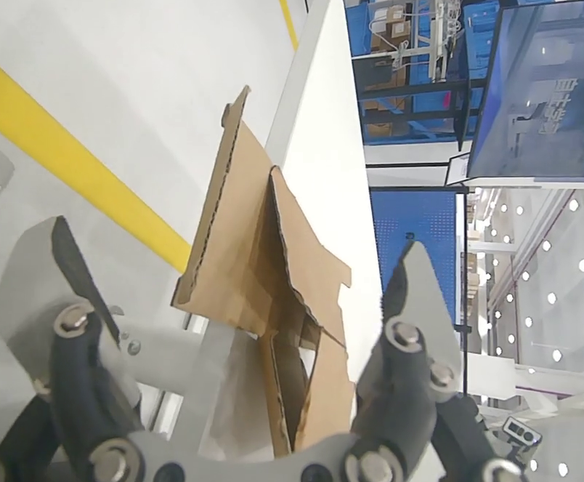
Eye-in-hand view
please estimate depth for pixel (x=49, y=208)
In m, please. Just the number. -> 0.628
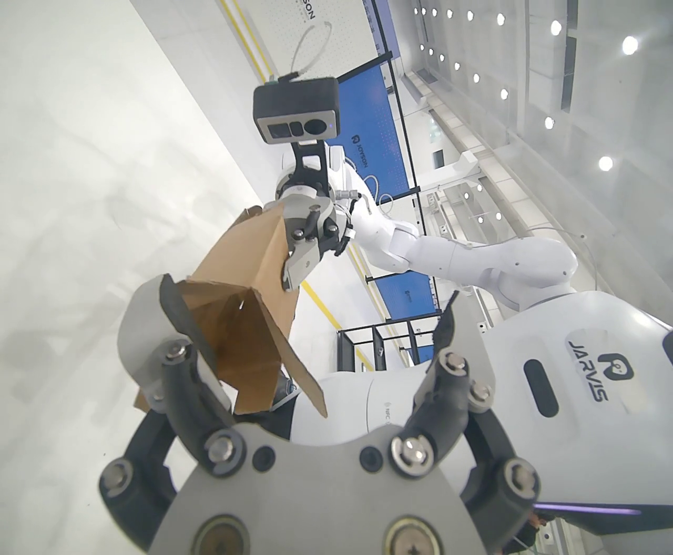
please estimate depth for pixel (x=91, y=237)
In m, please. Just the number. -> 0.274
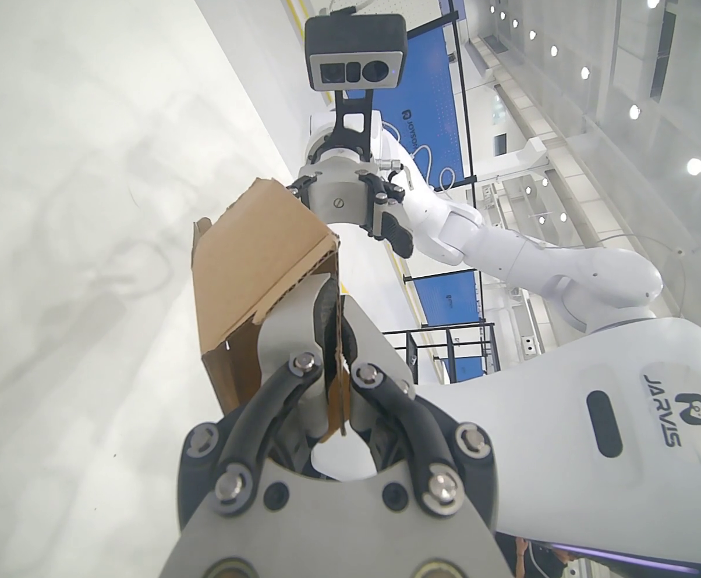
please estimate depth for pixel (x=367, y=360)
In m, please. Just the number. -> 0.094
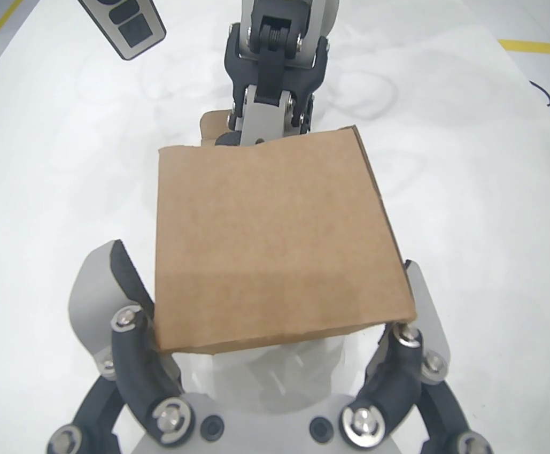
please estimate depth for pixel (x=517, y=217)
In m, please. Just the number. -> 0.183
